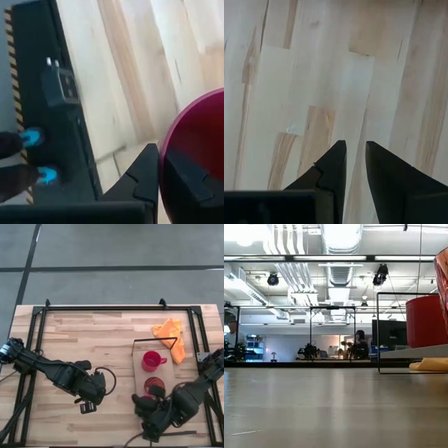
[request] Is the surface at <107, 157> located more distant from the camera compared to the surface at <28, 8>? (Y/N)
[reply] N.
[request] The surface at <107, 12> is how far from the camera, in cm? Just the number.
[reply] 34.9
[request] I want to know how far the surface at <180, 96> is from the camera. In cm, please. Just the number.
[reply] 31.8
